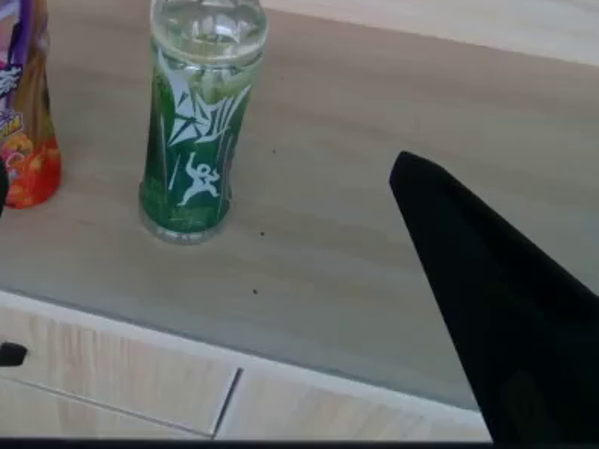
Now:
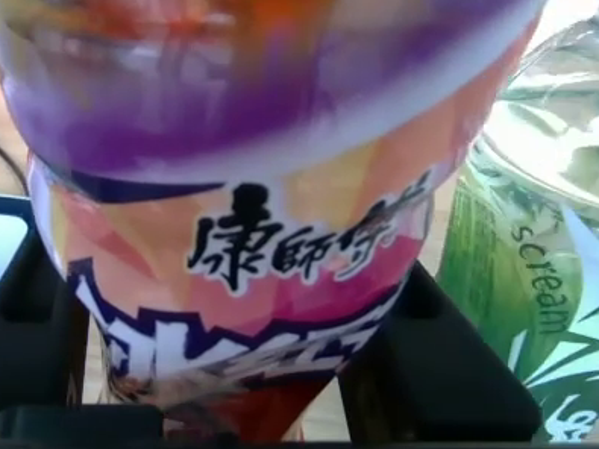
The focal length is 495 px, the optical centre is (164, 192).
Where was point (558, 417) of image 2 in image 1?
[191, 167]
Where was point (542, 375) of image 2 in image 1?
[173, 139]
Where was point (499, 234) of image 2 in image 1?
[159, 68]
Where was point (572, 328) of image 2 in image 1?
[176, 111]
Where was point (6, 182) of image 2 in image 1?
out of view
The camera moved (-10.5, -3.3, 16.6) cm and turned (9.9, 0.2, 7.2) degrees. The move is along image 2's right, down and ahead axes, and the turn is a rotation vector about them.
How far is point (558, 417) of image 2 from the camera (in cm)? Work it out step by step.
Match in image 1: (191, 167)
Lens distortion: too large to triangulate
Depth by eye ≈ 15.0 cm
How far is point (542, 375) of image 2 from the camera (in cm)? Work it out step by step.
Match in image 1: (173, 139)
Lens distortion: small
Without the rotation = (173, 139) rotated by (-9.9, -0.2, -7.2) degrees = (170, 224)
Disparity in x = 170 − 542 = -372 px
Pixels from centre = 170 − 164 = 6 px
Depth = (focal length × move right − pixels from centre × move ahead) / disparity = (495 × (-10.5) − 6 × 16.6) / (-372) = (-5197.5 − 99.6) / (-372) = -5297.1 / (-372) = 14.2 cm
